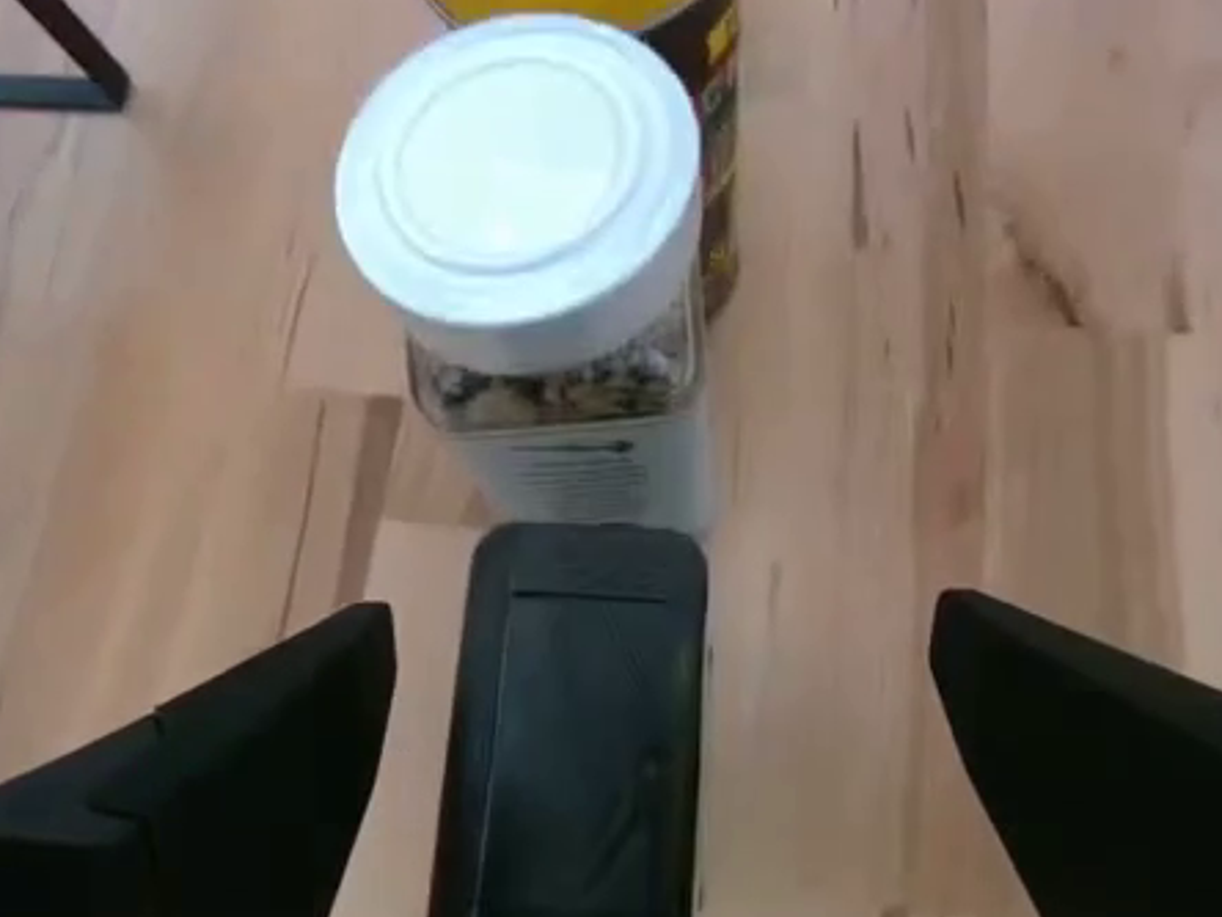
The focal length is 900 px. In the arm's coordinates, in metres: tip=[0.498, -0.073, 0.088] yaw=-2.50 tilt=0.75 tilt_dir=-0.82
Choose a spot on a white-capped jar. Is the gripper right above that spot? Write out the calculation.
White-capped jar: at (527, 191)
Where the gripper would land: (668, 653)
Gap right in the picture ~ -0.014 m
Gap up in the picture ~ 0.051 m
Picture right, in the arm's axes = (cos(yaw), sin(yaw)) = (cos(-2.50), sin(-2.50)) = (-0.801, -0.598)
Picture up, in the arm's axes = (-sin(yaw), cos(yaw)) = (0.598, -0.801)
Move = gap right * picture right + gap up * picture up = -0.014 * (-0.801, -0.598) + 0.051 * (0.598, -0.801) = (0.042, -0.032) m
Goal = tip + move = (0.498, -0.073) + (0.042, -0.032) = (0.540, -0.105) m
Length of the move = sqrt(0.042**2 + (-0.032)**2) = 0.053 m
Lined up (within 0.02 m)? 0.053 >= 0.02, so no
